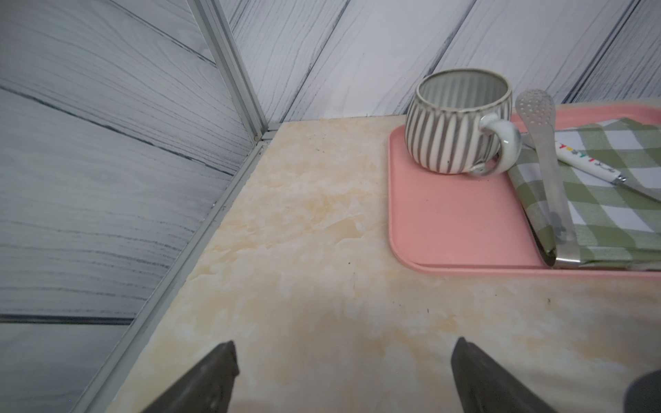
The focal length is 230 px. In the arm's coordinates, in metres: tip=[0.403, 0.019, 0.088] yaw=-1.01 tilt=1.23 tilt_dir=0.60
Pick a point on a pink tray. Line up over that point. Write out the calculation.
Pink tray: at (458, 222)
Going straight down, the gripper lands at: (354, 388)
Error right in the picture ≈ 0.104 m
Error up in the picture ≈ 0.117 m
Picture right, in the arm's axes = (cos(yaw), sin(yaw)) = (cos(-1.01), sin(-1.01)) = (0.532, -0.847)
Picture up, in the arm's axes = (-sin(yaw), cos(yaw)) = (0.847, 0.532)
Move = error right × picture right + error up × picture up = 0.104 × (0.532, -0.847) + 0.117 × (0.847, 0.532) = (0.154, -0.026) m
Goal = tip + move = (0.403, 0.019) + (0.154, -0.026) = (0.557, -0.007) m
Length of the move = √(0.154² + (-0.026)²) = 0.156 m
Lined up before the move (within 0.02 m)? 0.156 ≥ 0.02, so no
